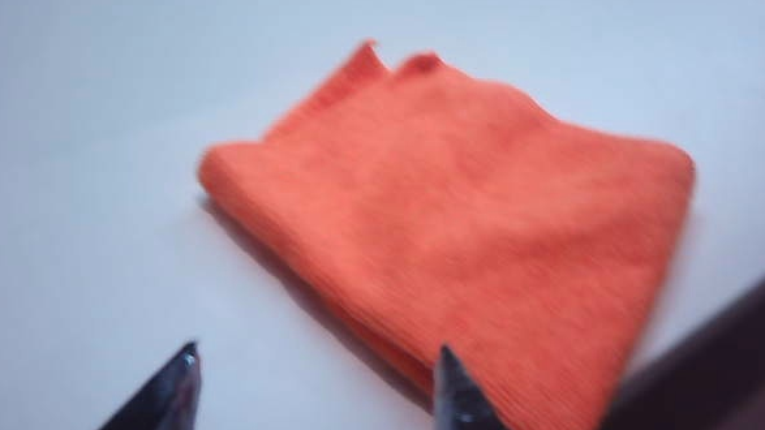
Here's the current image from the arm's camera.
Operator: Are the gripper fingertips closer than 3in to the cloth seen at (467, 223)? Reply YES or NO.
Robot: NO
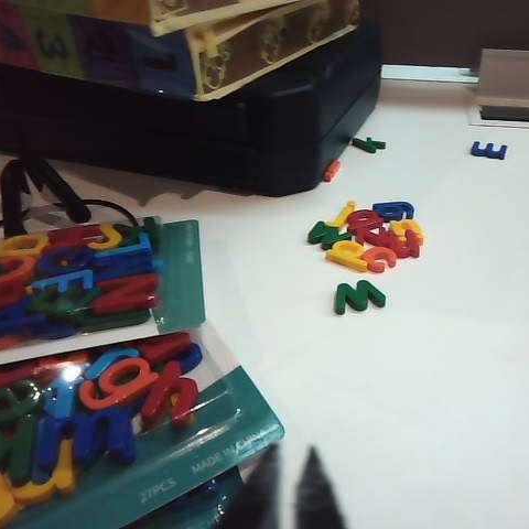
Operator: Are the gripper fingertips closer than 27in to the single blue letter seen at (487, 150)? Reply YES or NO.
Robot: YES
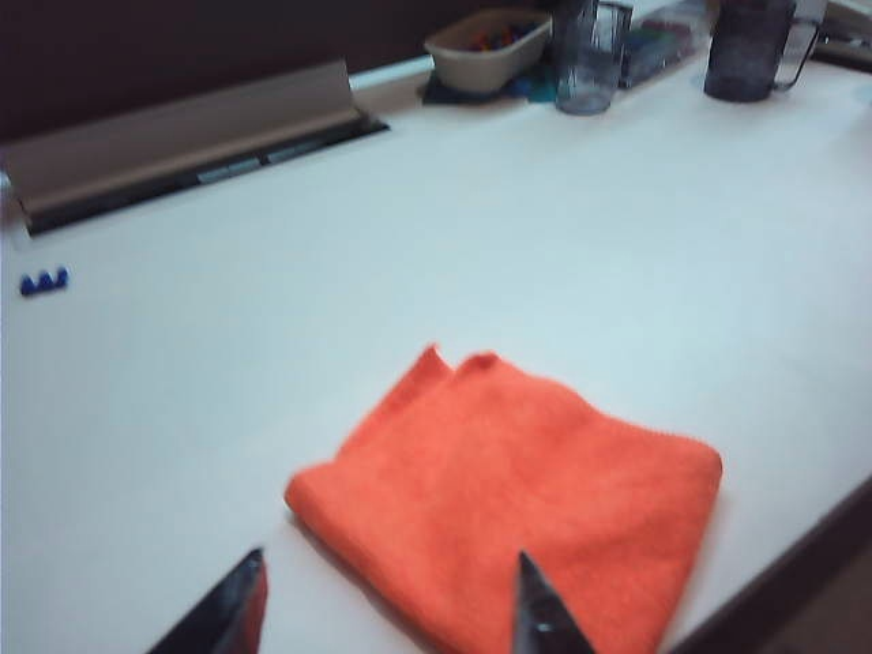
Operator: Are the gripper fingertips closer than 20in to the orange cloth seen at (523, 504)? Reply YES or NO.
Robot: YES
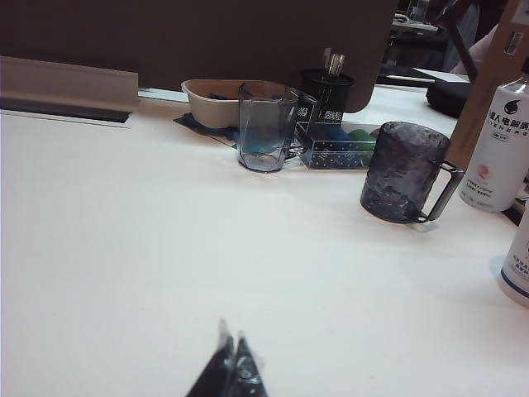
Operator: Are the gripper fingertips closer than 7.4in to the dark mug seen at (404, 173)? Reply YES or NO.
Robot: NO
